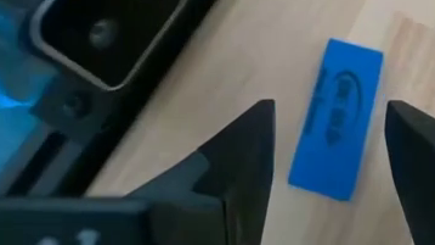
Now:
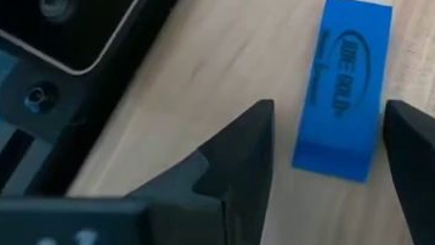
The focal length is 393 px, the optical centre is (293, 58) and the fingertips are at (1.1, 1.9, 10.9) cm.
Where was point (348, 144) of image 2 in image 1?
[337, 167]
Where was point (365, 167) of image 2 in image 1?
[350, 187]
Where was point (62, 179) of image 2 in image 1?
[88, 177]
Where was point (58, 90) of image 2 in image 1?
[92, 100]
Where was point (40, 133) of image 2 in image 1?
[74, 136]
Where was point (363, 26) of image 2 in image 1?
[358, 68]
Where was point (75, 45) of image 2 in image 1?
[111, 65]
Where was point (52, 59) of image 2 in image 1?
[94, 77]
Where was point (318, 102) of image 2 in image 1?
[314, 131]
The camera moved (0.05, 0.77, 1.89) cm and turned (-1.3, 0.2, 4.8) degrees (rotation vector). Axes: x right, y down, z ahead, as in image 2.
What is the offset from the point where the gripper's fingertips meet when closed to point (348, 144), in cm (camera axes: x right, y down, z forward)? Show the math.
Same point in image 1: (337, 167)
Lens distortion: small
Corrected for the turn = (337, 167) rotated by (1.3, -0.2, -4.8) degrees = (344, 153)
Disparity in y = 153 − 144 = 9 px, too small to triangulate
Depth by eye ≈ 10.1 cm
Right of the camera = (x − centre x) × depth / focal length = (348 − 293) × 10.1 / 393 = 1.4 cm
Down from the camera = (y − centre y) × depth / focal length = (144 − 58) × 10.1 / 393 = 2.2 cm
From the fingertips = (right, down, depth) − fingertips = (1.4, 2.2, 10.1) − (1.1, 1.9, 10.9) = (0.3, 0.3, -0.8) cm
If I closed now, would that point be between the fingertips? yes
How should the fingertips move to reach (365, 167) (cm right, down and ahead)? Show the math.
Same point in image 1: (350, 187)
Lens distortion: small
Corrected for the turn = (350, 187) rotated by (1.3, -0.2, -4.8) degrees = (358, 172)
Disparity in x = 358 − 365 = -7 px, too small to triangulate
Depth by eye ≈ 10.0 cm
Right of the camera = (x − centre x) × depth / focal length = (365 − 293) × 10.0 / 393 = 1.8 cm
Down from the camera = (y − centre y) × depth / focal length = (167 − 58) × 10.0 / 393 = 2.8 cm
From the fingertips = (right, down, depth) − fingertips = (1.8, 2.8, 10.0) − (1.1, 1.9, 10.9) = (0.7, 0.9, -0.9) cm
If I closed now, would that point be between the fingertips? yes
